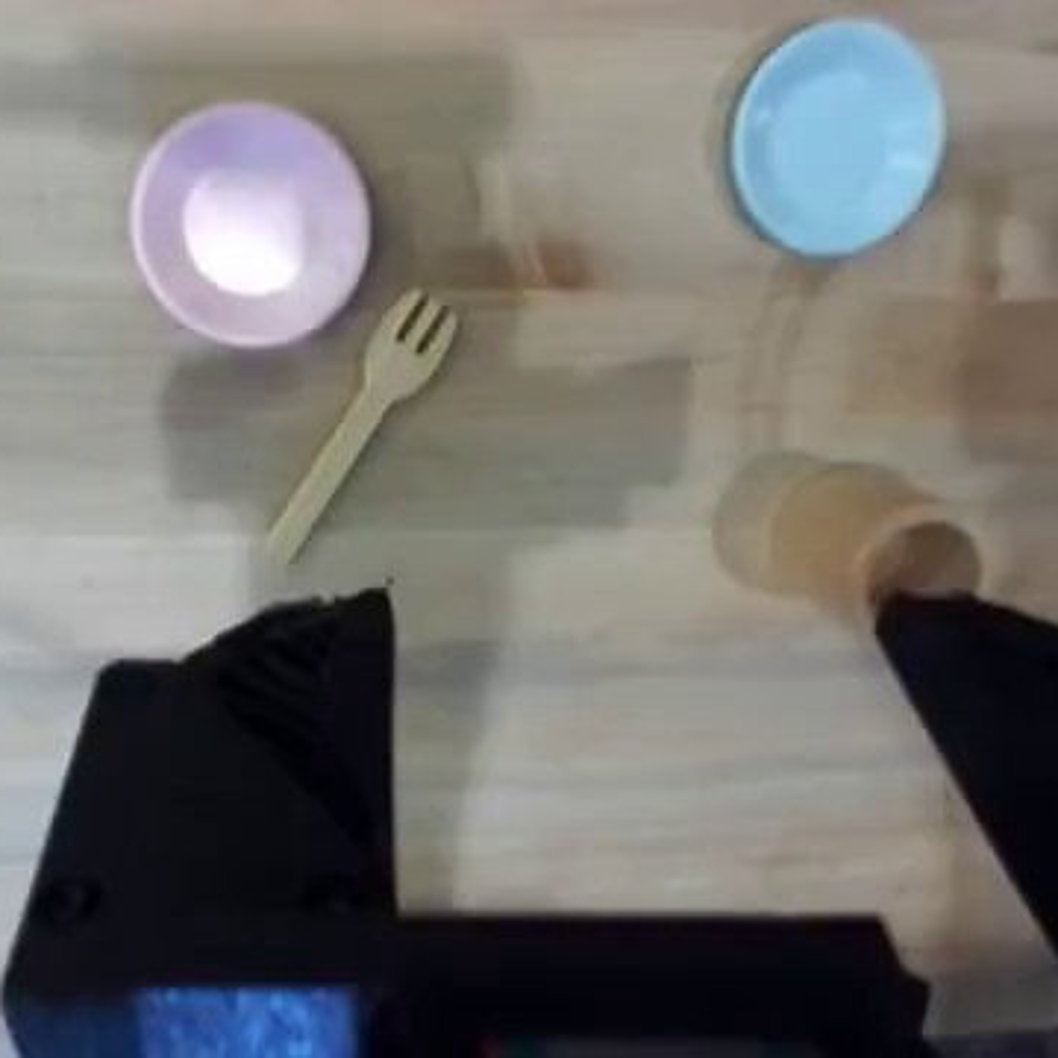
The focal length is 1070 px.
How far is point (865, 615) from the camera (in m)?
0.379
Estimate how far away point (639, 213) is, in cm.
38.8
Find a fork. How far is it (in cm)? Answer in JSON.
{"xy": [357, 445], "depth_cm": 39.5}
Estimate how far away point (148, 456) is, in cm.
38.6
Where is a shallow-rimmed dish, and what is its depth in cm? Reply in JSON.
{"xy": [248, 224], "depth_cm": 36.3}
